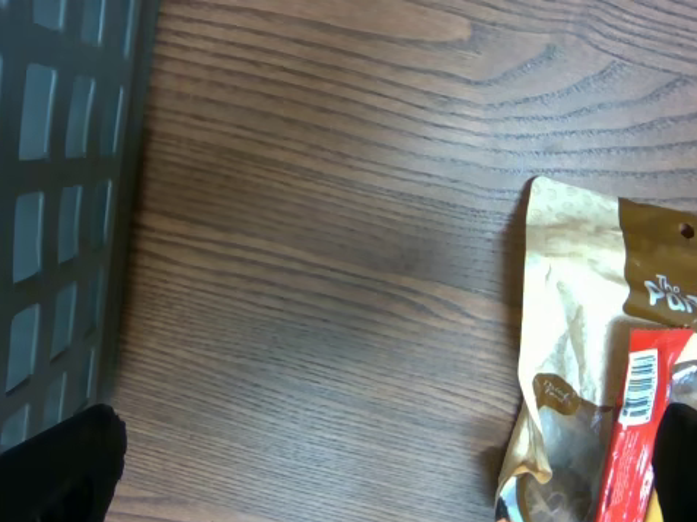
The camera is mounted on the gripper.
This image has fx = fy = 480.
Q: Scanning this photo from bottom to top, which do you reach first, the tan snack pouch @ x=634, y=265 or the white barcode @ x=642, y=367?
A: the white barcode
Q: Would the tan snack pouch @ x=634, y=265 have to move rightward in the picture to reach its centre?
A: no
